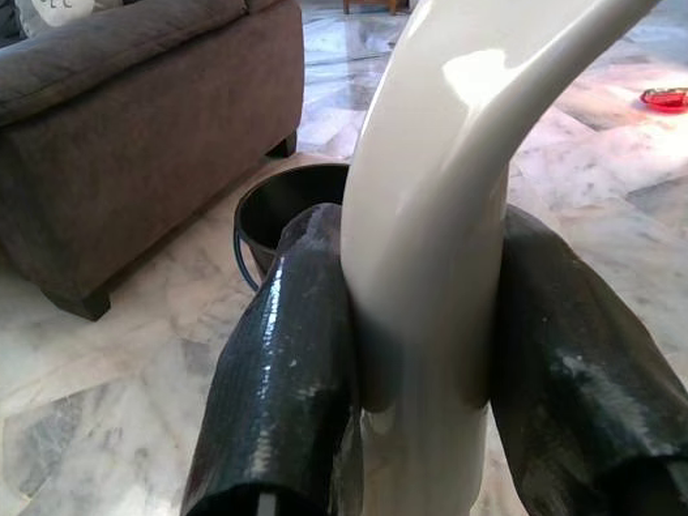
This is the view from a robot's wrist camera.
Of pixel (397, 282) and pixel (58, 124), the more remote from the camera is pixel (58, 124).
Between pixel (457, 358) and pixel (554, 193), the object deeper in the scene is pixel (554, 193).
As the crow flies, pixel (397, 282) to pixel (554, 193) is 1274 mm.
